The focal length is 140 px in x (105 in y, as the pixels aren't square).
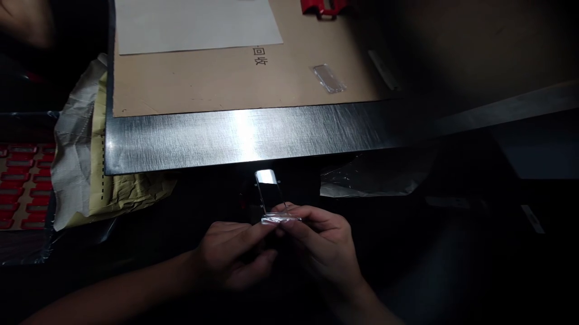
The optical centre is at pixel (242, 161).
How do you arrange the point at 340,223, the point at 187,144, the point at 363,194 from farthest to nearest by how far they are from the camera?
1. the point at 363,194
2. the point at 187,144
3. the point at 340,223

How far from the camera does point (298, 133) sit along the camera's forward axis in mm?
250

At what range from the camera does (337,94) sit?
0.27 m

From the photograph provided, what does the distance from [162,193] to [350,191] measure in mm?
643

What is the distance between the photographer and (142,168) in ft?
0.75

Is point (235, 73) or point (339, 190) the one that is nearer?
point (235, 73)

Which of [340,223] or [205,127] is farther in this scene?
[205,127]

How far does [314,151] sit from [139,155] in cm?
29.3

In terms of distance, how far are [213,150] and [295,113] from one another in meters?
0.17

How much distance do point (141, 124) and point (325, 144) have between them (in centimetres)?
31.9

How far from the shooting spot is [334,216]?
17.6cm

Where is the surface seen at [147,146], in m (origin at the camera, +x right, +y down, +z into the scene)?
(-0.157, -0.032, 0.236)

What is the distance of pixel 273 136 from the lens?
0.25 m

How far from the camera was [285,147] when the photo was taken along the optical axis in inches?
9.60

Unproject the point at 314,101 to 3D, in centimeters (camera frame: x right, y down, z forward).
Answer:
(13.2, -14.5, 26.2)

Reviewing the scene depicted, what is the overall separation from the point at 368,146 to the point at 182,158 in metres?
0.32

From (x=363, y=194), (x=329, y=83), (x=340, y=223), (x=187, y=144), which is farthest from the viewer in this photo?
(x=363, y=194)

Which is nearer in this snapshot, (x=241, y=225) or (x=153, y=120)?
(x=241, y=225)

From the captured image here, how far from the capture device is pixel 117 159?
230 millimetres

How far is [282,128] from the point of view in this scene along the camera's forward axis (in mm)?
251

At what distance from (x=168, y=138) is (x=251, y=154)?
145mm

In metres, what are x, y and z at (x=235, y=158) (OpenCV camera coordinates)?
(-0.012, -0.005, 0.237)

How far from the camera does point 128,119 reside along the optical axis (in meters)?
0.24
